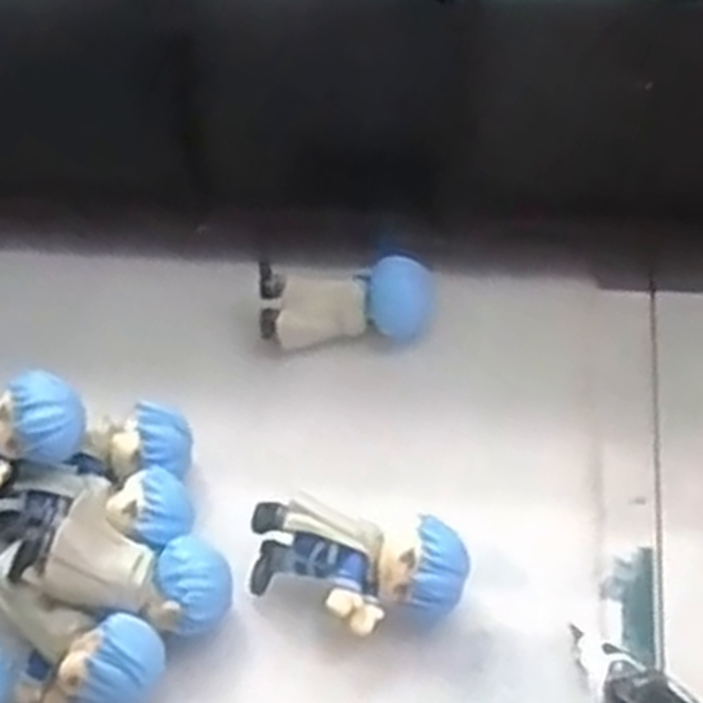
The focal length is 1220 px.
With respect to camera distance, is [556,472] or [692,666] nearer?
[692,666]

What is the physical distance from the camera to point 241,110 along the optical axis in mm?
452

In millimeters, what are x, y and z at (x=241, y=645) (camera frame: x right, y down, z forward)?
(-32, 86, 361)

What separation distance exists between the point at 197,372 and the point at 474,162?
0.431ft

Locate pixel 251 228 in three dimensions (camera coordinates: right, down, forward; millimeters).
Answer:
(-40, -49, 485)

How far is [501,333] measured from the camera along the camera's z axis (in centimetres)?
45.0

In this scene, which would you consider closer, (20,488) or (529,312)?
(20,488)

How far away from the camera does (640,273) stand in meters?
0.467

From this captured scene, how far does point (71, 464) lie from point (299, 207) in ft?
0.497

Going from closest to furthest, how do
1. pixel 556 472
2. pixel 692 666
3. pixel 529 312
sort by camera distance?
pixel 692 666
pixel 556 472
pixel 529 312

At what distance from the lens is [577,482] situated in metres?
0.401

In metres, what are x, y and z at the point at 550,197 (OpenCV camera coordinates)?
(0.076, -0.059, 0.467)

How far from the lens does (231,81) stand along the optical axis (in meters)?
0.443

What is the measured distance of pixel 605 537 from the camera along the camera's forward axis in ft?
1.262

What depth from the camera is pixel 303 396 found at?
1.428ft

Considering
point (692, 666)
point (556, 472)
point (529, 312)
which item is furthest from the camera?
point (529, 312)

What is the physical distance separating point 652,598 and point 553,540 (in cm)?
3.4

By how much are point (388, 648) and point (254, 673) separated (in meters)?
0.039

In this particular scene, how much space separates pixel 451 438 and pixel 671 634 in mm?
96

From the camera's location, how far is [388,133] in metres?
0.462

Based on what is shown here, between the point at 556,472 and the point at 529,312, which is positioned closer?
the point at 556,472

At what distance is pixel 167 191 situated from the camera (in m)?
0.477

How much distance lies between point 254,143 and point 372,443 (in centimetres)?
12.8
